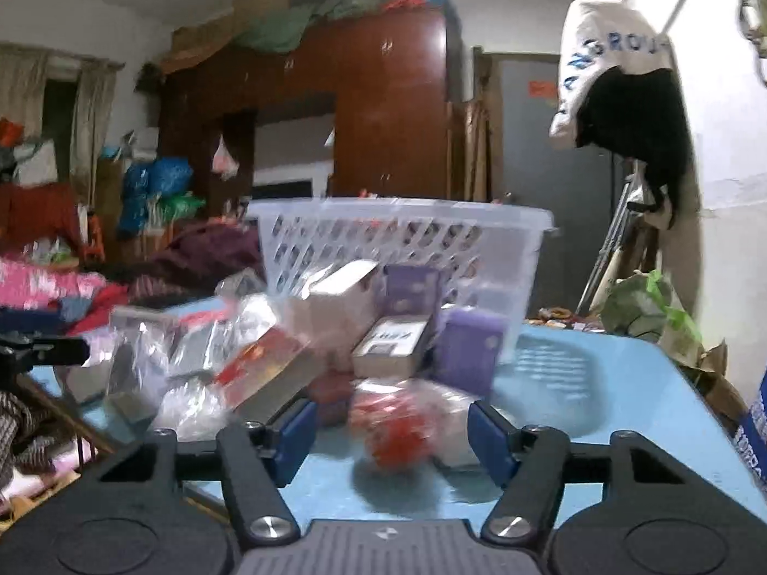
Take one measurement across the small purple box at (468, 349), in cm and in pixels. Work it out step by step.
Physical size ≈ 4.1 cm
Opposite edges: (436, 341), (497, 357)
Size in pixels = √((497 - 436)² + (357 - 341)²) = 63 px
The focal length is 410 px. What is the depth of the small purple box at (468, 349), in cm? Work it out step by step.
Distance = focal length · physical size / size in pixels = 410 · 4.1 / 63 = 26.7 cm
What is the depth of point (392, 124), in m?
2.456
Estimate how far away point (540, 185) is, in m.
2.533
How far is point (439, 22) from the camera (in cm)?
219.3
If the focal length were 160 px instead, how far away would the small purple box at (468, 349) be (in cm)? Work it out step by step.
Distance = focal length · physical size / size in pixels = 160 · 4.1 / 63 = 10.4 cm
